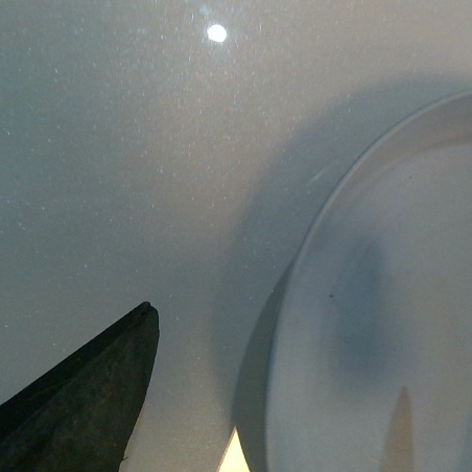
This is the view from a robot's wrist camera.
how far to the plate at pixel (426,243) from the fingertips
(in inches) 2.7 in.
